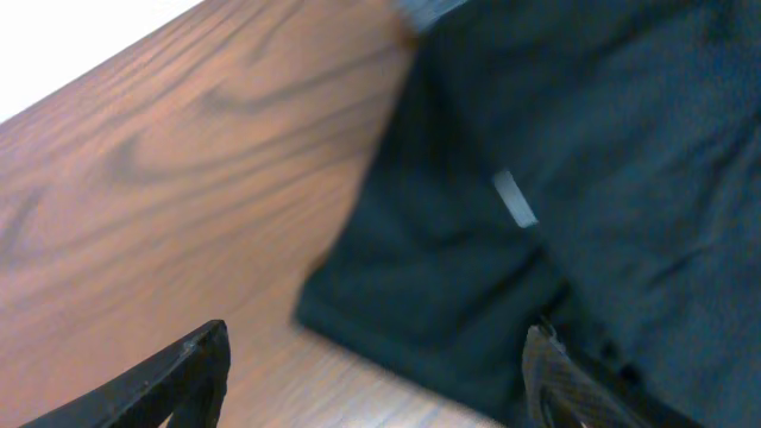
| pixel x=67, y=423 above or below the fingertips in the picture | below |
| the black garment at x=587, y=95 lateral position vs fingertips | 11.0cm right |
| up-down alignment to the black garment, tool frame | 4.3cm up |
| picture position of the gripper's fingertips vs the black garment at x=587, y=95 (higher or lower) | lower |
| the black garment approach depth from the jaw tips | 13.7cm |
